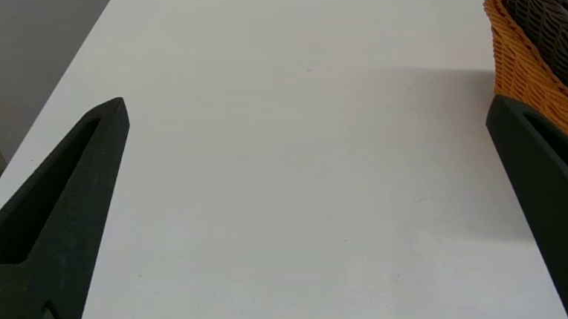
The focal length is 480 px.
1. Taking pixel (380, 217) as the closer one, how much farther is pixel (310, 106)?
0.080 m.
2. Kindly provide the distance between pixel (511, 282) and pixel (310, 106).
0.212 m.
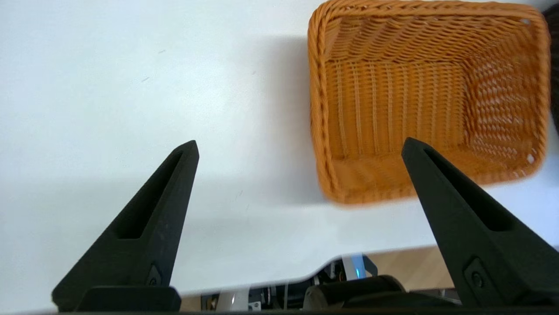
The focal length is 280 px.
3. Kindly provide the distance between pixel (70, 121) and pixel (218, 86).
0.152 m.
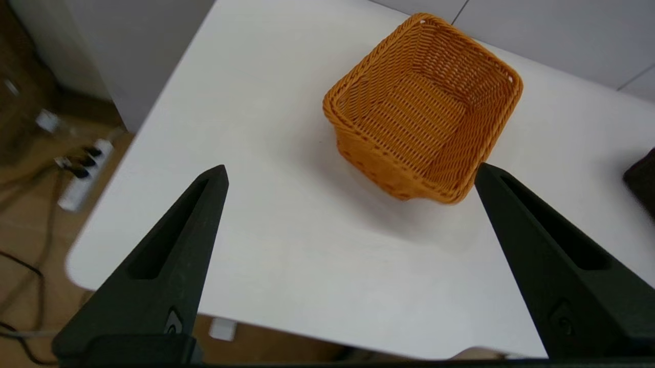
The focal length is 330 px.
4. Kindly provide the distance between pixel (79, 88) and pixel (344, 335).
1.207 m.
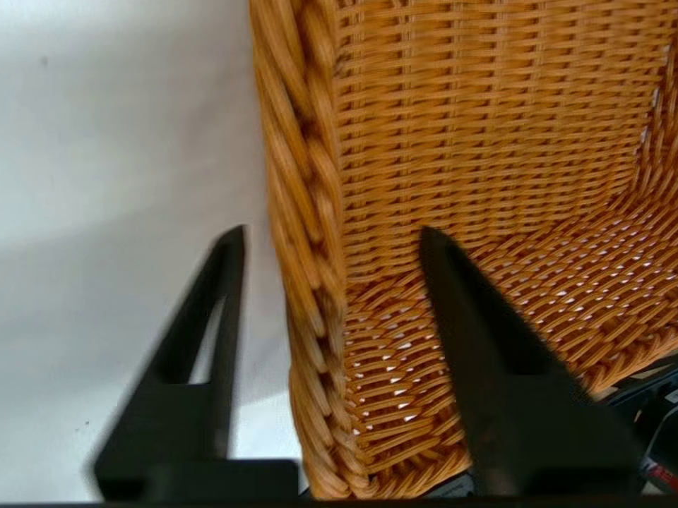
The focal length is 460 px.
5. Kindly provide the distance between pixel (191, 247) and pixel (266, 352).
0.067 m.
